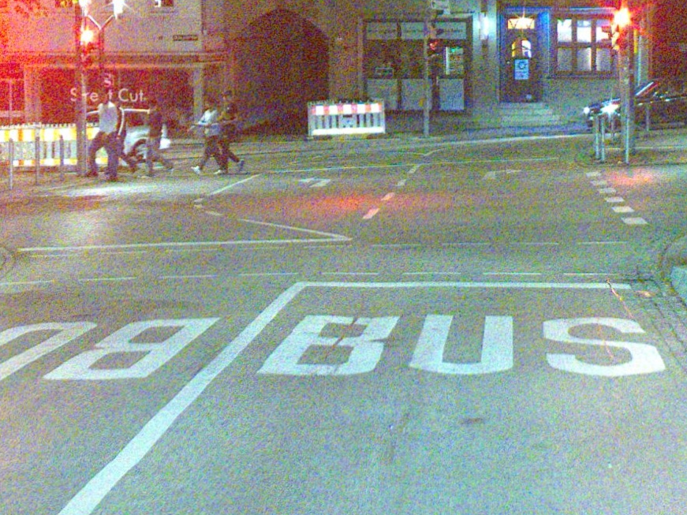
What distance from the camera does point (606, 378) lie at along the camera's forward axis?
14.8m

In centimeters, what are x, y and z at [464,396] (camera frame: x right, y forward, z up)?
(62, 1378, -70)

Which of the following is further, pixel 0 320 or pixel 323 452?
pixel 0 320

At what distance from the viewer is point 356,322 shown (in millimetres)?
18475

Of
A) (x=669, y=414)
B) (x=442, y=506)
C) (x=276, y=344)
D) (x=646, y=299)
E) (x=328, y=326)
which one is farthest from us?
(x=646, y=299)

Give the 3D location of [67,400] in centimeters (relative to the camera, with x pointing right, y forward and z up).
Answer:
(-142, 1405, -73)

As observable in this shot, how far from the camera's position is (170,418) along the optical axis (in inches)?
511

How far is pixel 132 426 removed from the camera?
41.6 feet

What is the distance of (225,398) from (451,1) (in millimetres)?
64576

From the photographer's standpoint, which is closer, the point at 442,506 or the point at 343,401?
the point at 442,506

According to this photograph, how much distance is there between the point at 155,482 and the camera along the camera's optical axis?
35.2 feet

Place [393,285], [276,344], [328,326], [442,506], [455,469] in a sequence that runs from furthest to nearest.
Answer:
[393,285] > [328,326] > [276,344] > [455,469] > [442,506]

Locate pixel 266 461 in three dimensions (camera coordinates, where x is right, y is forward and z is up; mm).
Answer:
(-324, 11446, -855)

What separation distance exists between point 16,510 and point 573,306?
10.1 metres

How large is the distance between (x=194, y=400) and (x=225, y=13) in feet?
219

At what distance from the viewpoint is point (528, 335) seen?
17361 millimetres

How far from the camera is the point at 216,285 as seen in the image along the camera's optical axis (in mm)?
22057

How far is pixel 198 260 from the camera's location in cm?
2537

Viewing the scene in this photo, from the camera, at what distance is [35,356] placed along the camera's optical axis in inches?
646

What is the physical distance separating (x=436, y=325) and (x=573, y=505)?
756cm

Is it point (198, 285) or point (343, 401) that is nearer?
point (343, 401)

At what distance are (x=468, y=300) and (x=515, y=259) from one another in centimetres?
482

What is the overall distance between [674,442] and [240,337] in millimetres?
5589
